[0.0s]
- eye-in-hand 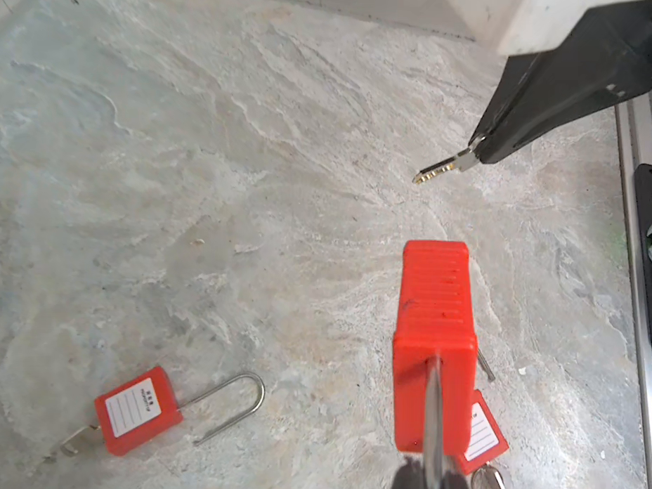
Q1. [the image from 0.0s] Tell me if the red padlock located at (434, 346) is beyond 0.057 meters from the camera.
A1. yes

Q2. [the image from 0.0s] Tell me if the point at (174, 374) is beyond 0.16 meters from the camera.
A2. yes

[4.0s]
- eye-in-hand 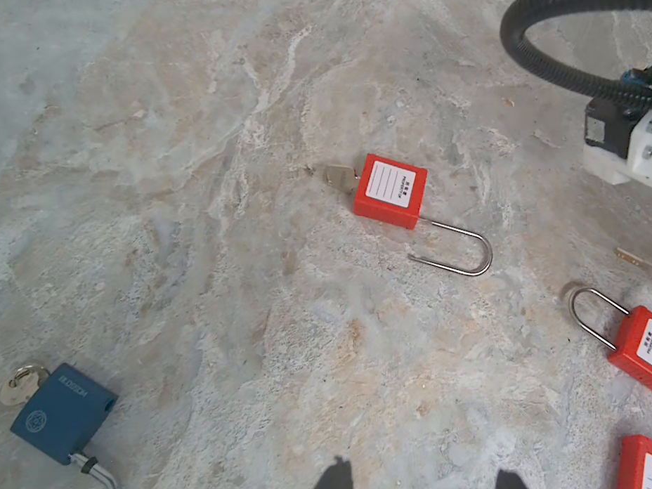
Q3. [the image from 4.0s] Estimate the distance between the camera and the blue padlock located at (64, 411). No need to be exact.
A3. 0.29 meters

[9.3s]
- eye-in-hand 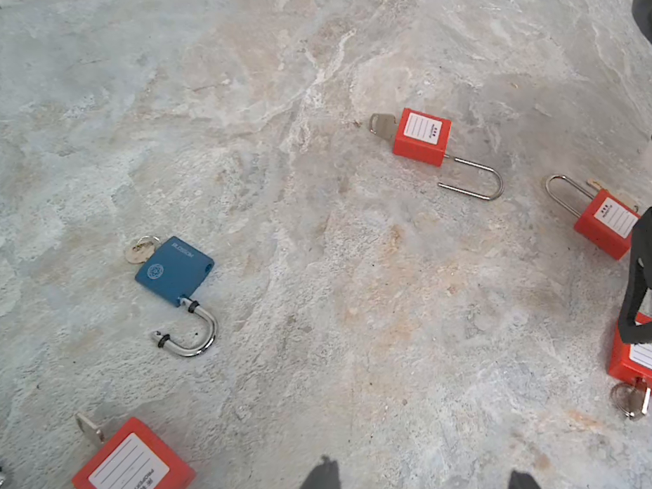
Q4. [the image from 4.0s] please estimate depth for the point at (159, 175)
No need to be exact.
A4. 0.36 meters

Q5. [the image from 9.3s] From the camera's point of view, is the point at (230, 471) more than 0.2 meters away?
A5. yes

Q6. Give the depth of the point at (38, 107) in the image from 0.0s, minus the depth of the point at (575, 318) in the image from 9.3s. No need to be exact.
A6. 0.21 meters

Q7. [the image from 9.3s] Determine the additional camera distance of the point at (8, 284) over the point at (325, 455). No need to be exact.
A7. 0.07 meters

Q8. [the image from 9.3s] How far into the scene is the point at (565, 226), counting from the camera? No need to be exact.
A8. 0.38 meters

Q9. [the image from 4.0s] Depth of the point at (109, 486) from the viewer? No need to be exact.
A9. 0.28 meters

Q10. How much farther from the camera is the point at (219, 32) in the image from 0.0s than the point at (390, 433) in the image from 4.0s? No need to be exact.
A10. 0.31 meters

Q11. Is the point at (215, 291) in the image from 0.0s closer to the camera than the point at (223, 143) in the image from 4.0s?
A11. no

